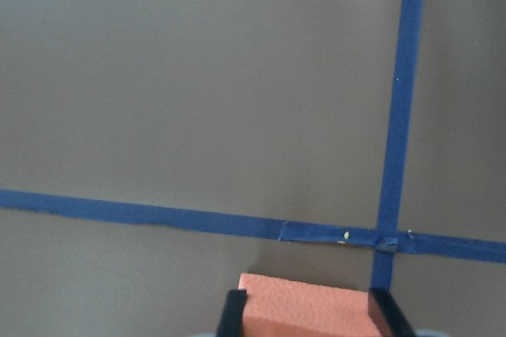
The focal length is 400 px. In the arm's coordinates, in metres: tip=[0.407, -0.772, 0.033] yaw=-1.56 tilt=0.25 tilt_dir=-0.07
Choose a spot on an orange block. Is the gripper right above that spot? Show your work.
Orange block: at (309, 316)
Where the gripper would land: (307, 311)
Error right in the picture ≈ 0.000 m
Error up in the picture ≈ 0.000 m
Picture right, in the arm's axes = (cos(yaw), sin(yaw)) = (cos(-1.56), sin(-1.56)) = (0.011, -1.000)
Picture up, in the arm's axes = (-sin(yaw), cos(yaw)) = (1.000, 0.011)
Move = error right · picture right + error up · picture up = 0.000 · (0.011, -1.000) + 0.000 · (1.000, 0.011) = (0.000, 0.000) m
Goal = tip + move = (0.407, -0.772) + (0.000, 0.000) = (0.407, -0.772) m
Length of the move = √(0.000² + 0.000²) = 0.000 m
Lined up (within 0.02 m)? 0.000 < 0.02, so yes
